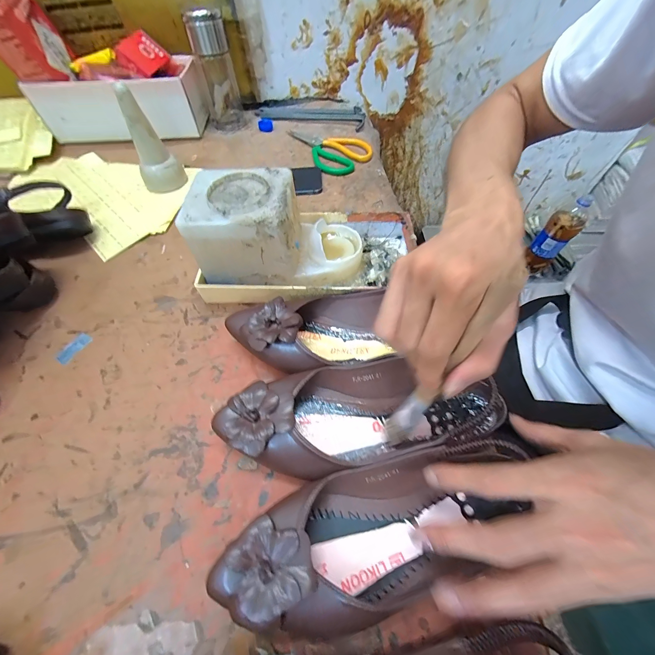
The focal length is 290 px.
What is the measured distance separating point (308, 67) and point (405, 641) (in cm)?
90.4

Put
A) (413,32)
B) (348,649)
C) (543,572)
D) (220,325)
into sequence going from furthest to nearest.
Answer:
1. (413,32)
2. (220,325)
3. (348,649)
4. (543,572)

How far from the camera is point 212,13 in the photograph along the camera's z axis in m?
0.494

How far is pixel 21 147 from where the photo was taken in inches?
20.50

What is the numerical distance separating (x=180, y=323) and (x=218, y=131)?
1.578ft

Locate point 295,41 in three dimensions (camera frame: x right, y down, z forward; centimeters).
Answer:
(-6.5, -58.6, 59.6)

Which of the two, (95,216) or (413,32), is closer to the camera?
(95,216)

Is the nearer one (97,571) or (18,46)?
(97,571)

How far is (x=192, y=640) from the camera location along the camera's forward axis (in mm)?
217

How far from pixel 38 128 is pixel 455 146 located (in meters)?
0.746

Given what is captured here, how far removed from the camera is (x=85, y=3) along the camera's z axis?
0.484m

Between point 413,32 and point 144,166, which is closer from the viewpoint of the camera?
point 144,166

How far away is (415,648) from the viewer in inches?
8.29

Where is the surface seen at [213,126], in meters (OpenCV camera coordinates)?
(-0.248, -0.436, 0.632)

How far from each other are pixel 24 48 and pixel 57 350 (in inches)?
18.70

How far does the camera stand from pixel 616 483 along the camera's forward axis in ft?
0.551

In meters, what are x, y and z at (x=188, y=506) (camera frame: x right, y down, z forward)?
(-0.127, 0.163, 0.265)

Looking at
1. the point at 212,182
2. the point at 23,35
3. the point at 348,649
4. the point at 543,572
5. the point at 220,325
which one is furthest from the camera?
the point at 23,35

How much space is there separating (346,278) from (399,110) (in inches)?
23.58

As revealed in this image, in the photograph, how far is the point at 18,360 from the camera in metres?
0.343

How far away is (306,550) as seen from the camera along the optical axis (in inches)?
8.50

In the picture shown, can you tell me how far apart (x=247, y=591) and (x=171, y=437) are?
15.7 centimetres

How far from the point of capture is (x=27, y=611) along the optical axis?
0.230m
